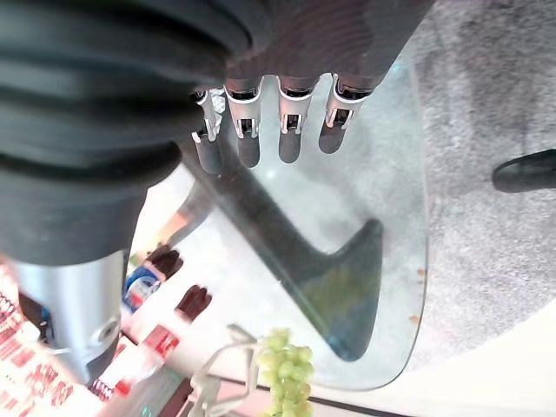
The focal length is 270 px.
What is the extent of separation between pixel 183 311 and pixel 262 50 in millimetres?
595

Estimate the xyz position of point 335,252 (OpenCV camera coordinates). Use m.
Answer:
(0.092, 0.037, 0.352)

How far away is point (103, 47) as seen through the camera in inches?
1.46

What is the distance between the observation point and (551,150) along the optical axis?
48.0 cm

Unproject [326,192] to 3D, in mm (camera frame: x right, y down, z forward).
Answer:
(68, -34, 304)

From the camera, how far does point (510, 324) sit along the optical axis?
0.737 meters

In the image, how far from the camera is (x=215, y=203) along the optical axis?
0.419 meters

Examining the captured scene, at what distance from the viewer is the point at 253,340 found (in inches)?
25.03

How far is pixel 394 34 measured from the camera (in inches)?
2.42

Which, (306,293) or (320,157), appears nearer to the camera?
(320,157)

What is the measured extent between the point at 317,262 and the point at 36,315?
0.353 m

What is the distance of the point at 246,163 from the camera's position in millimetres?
162

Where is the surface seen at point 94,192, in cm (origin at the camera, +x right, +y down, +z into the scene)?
(-2.7, -0.5, 4.3)

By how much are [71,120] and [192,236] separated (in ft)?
1.604

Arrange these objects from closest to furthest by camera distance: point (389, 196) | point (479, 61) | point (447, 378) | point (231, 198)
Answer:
point (389, 196) < point (231, 198) < point (479, 61) < point (447, 378)

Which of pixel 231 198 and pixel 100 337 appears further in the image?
pixel 231 198

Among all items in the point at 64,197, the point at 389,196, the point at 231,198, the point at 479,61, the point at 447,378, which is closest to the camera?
the point at 64,197

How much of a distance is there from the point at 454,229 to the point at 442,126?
25.6 cm

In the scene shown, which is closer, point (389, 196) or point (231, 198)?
point (389, 196)

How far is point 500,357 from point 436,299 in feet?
0.894

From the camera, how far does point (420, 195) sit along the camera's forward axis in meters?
0.256

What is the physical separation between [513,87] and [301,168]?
445 mm

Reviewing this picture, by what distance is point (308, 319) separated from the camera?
0.483 metres
